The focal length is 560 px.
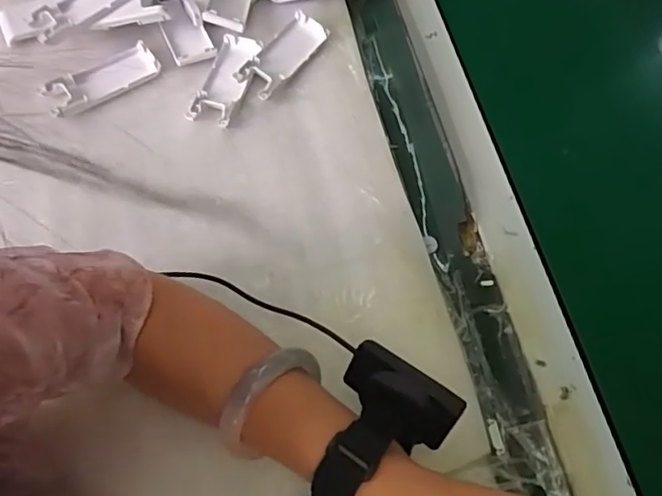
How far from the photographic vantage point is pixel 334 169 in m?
0.48

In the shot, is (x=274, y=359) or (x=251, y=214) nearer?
(x=274, y=359)

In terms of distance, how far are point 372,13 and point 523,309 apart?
1.104 ft

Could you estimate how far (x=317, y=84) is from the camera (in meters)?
0.51

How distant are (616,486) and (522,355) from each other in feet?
0.34

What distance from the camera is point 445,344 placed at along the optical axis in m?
0.40

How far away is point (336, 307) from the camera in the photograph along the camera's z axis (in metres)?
0.41

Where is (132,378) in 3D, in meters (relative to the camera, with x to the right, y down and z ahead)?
(-0.126, 0.082, 0.351)

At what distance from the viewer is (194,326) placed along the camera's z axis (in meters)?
0.34

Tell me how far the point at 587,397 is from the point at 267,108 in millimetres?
351

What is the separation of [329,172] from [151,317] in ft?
0.69

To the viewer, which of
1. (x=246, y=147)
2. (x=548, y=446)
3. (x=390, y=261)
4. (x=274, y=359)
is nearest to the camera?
(x=274, y=359)

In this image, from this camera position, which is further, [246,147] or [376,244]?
[246,147]

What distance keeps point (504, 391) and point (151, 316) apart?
0.25 metres

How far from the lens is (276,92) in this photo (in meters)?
0.50

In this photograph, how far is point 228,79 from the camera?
1.627ft

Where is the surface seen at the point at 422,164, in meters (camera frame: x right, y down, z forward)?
(0.080, -0.073, 0.486)

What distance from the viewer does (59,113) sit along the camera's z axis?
489 mm

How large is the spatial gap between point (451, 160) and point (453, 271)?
10.2 cm

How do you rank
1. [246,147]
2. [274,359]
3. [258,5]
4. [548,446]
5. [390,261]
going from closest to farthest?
[274,359] < [548,446] < [390,261] < [246,147] < [258,5]

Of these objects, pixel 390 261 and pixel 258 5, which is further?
pixel 258 5

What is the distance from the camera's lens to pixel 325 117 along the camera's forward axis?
50.1cm

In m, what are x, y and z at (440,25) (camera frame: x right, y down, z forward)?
(0.110, -0.223, 0.557)
